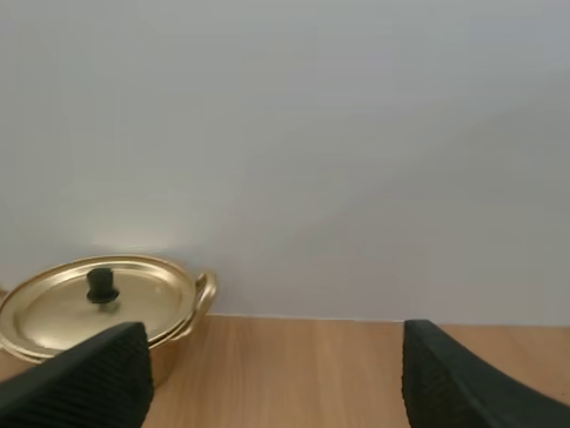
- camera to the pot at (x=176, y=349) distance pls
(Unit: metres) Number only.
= 0.453
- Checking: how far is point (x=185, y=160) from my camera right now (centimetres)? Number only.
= 47.5
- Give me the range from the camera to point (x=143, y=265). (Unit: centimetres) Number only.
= 50.1
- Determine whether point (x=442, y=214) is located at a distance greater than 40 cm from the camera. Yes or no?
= yes
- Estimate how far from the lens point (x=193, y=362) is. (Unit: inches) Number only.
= 18.8
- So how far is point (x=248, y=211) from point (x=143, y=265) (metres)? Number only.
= 0.125
